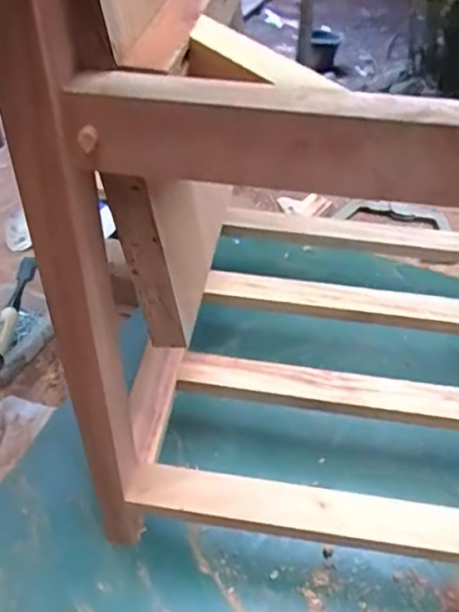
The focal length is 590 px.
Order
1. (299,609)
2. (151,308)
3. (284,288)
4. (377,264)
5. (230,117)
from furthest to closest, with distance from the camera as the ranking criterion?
(377,264), (284,288), (299,609), (151,308), (230,117)

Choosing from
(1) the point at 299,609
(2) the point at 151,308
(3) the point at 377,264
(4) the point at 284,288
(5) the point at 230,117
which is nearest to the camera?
(5) the point at 230,117

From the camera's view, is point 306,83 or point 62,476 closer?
point 306,83

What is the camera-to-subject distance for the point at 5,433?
26.42 inches

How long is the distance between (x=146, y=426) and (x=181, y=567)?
134 millimetres

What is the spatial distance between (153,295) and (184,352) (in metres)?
0.234

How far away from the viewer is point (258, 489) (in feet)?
1.653

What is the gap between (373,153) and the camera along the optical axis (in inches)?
10.56

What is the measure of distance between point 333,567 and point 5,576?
299 mm

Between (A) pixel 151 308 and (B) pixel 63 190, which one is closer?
(B) pixel 63 190

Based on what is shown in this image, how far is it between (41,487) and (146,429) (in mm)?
148

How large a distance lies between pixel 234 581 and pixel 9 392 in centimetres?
37.7

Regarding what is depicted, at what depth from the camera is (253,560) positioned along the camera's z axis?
1.769 feet

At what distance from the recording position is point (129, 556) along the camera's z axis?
1.767 feet

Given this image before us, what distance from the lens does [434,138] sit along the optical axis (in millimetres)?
260

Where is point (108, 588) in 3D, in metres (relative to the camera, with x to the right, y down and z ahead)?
(-0.109, 0.254, 0.518)

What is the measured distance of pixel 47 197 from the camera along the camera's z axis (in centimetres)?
29.1

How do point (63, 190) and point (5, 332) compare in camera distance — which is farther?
point (5, 332)

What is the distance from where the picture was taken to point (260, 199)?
1.069 meters

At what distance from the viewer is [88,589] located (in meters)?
0.515

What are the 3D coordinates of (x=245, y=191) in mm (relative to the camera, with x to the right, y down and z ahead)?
(28, -199, 1053)

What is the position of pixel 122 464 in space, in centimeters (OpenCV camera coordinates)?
(-8.9, 13.2, 48.7)

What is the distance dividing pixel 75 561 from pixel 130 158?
40.1 cm
